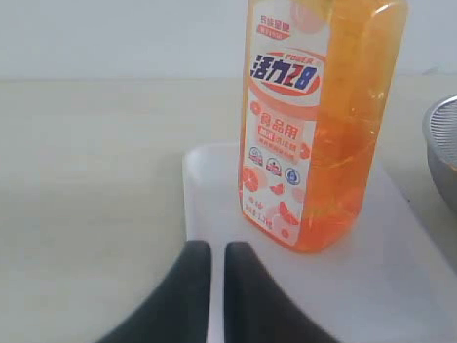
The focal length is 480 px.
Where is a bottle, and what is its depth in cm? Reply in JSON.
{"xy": [325, 20], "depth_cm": 27.5}
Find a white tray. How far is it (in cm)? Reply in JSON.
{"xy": [381, 290], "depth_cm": 35.3}
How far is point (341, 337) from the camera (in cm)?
31.9
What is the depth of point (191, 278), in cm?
9.4
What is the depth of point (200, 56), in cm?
65.3
